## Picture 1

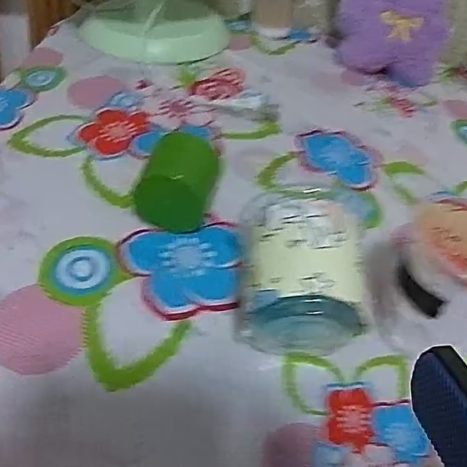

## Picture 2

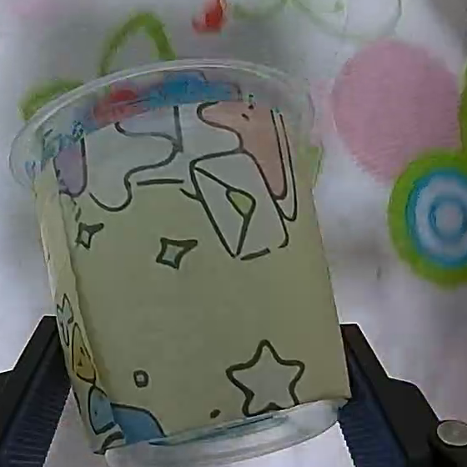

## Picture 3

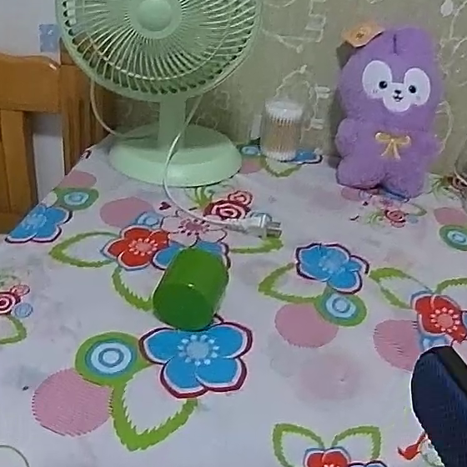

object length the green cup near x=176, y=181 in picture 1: 7.2 centimetres
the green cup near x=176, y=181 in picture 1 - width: 4.8 centimetres
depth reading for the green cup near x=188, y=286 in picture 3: 38.5 centimetres
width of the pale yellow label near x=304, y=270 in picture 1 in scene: 5.9 centimetres
